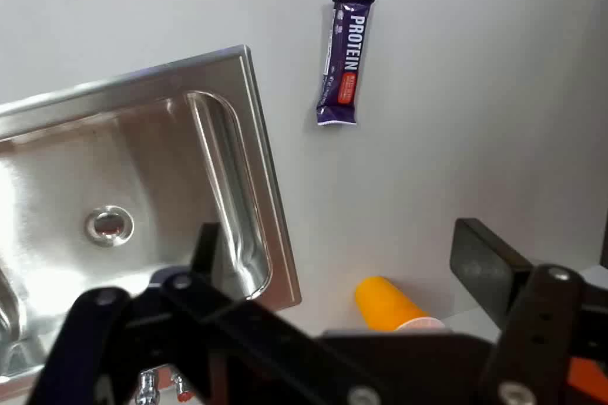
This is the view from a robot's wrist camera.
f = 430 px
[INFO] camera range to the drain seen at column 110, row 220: 60 cm
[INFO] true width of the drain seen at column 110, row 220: 6 cm
